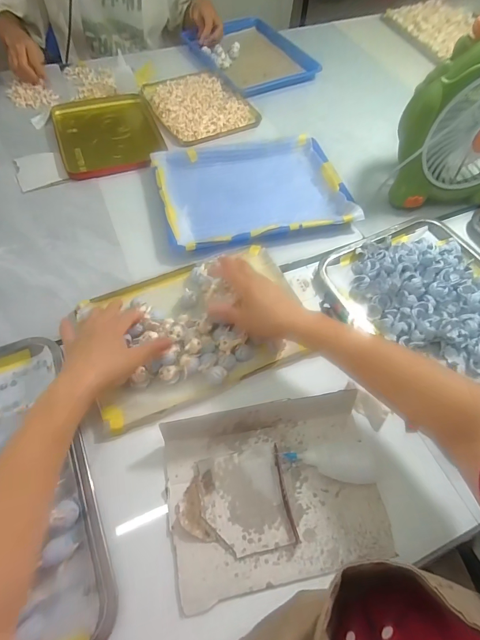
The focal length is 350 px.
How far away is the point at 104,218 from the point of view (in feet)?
2.033

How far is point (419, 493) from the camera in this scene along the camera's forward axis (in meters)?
0.406

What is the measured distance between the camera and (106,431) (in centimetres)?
41.6

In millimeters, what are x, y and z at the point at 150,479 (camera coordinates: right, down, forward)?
(-101, 180, 394)

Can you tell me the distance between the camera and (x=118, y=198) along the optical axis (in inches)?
25.42

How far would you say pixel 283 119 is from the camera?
2.503 feet

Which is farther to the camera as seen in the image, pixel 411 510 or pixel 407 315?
pixel 407 315

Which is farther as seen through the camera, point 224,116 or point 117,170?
point 224,116

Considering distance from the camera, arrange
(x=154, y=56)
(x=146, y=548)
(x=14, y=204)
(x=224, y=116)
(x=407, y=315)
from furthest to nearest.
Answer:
(x=154, y=56), (x=224, y=116), (x=14, y=204), (x=407, y=315), (x=146, y=548)

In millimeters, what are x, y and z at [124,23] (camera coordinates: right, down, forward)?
(-321, -827, 977)

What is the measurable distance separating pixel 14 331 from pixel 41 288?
7.8 cm

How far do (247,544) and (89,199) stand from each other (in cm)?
60.5

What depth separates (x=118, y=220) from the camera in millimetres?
621

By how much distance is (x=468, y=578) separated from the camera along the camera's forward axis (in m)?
0.485

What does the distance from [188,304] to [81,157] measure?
428mm

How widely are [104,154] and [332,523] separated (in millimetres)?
754

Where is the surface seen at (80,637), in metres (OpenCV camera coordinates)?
(-0.149, 0.298, 0.327)

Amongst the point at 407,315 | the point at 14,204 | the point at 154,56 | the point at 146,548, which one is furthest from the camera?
the point at 154,56

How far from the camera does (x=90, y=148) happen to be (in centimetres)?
72.1

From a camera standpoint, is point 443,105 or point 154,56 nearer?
point 443,105

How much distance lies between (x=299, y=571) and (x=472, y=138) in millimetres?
664

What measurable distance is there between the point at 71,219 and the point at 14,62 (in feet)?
1.663

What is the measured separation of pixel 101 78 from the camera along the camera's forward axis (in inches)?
33.96
